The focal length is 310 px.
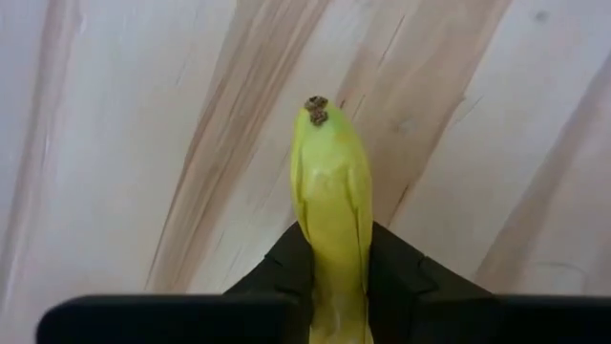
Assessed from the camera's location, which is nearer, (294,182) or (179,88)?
(294,182)

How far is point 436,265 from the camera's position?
0.07 meters

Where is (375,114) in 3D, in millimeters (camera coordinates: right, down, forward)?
(25, -22, 115)

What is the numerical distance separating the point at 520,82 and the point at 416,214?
63 millimetres

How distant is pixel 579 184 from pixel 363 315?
11.0cm

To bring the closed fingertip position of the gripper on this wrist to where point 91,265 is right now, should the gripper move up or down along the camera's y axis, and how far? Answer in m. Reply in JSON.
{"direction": "down", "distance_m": 0.018}

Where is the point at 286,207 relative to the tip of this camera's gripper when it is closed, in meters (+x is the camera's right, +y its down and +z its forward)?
(-0.019, -0.006, 0.013)

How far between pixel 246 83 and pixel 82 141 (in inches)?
2.54

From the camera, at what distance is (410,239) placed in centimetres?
12.9

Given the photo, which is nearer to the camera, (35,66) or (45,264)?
(35,66)

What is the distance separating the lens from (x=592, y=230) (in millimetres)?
132

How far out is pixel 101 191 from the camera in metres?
0.12

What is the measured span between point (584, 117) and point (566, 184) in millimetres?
28

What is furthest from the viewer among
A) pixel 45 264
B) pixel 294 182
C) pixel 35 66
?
pixel 45 264

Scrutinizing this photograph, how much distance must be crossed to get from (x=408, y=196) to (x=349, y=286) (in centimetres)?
5.5

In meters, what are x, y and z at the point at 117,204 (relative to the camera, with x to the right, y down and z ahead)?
(-0.074, 0.012, 0.120)

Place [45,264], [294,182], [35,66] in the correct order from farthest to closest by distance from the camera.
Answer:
[45,264] > [35,66] > [294,182]

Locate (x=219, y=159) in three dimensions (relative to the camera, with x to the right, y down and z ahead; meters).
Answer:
(-0.034, -0.006, 0.116)

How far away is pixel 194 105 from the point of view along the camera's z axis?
4.37 inches

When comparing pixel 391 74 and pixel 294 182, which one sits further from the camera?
pixel 391 74

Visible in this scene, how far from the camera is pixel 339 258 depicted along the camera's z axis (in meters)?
0.08

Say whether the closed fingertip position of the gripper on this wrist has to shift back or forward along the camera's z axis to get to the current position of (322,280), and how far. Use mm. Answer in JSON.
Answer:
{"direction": "back", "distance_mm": 27}

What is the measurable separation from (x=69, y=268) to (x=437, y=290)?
0.14 m

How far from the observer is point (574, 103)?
117mm

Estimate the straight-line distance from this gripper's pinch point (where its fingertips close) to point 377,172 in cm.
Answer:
2.9

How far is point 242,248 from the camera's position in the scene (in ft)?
0.42

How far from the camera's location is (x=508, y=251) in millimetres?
133
